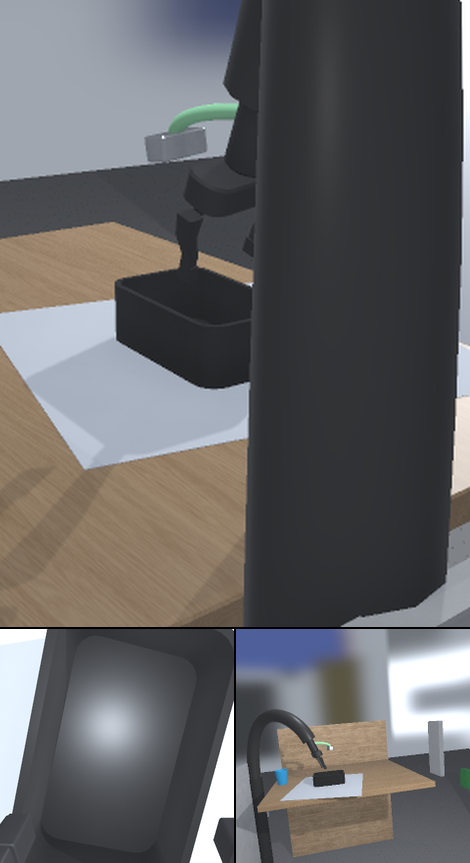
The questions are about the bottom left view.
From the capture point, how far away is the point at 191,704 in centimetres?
17.8

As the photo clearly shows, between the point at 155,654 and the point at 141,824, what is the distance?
0.14 m

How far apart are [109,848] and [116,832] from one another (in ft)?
0.05

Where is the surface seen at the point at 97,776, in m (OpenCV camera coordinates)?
(-0.016, 0.025, 0.185)

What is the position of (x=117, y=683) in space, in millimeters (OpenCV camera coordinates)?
(1, -50, 177)

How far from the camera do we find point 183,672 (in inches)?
7.00

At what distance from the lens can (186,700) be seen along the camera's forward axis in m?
0.18

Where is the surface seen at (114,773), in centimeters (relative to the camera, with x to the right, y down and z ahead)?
(-0.2, 2.3, 18.5)

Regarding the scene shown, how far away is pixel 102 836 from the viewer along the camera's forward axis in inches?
7.50

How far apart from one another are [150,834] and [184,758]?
0.07 m

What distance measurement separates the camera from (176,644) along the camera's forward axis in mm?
154

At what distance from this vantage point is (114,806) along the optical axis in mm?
188

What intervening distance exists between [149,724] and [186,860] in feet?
0.33

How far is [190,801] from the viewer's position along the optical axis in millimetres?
141

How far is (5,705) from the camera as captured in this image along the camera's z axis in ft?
0.59

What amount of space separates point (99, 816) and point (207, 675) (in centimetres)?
13.8

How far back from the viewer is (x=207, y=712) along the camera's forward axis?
146 millimetres
